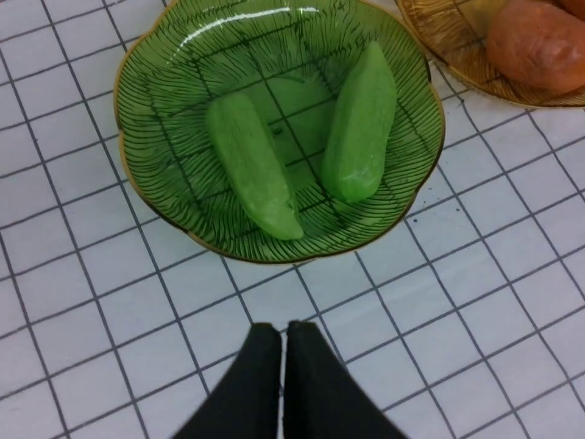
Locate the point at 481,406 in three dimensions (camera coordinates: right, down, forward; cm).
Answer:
(13.4, 13.3, 39.6)

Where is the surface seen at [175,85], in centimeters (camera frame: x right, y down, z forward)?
(-9.5, -10.9, 44.6)

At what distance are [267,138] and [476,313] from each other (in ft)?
0.668

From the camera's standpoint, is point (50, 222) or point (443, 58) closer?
point (50, 222)

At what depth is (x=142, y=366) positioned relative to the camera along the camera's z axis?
0.383 metres

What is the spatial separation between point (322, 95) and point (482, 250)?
0.590ft

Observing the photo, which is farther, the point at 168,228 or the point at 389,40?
the point at 389,40

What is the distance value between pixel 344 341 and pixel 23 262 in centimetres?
24.3

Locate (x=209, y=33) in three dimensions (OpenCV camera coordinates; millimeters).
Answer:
(-68, -151, 448)

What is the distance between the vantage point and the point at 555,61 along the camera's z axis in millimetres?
437

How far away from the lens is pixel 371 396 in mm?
391

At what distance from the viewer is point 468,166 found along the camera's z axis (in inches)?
17.99

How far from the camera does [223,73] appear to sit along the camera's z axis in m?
0.459

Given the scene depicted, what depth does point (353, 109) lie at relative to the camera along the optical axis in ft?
1.351

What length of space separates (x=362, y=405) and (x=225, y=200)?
0.351 metres

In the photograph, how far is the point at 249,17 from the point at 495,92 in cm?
21.7

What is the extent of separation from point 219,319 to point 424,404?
158mm

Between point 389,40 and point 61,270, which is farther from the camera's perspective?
point 389,40

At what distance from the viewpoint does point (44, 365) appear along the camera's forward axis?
378mm

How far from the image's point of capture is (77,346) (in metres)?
0.384

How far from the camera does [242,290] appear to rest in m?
0.407
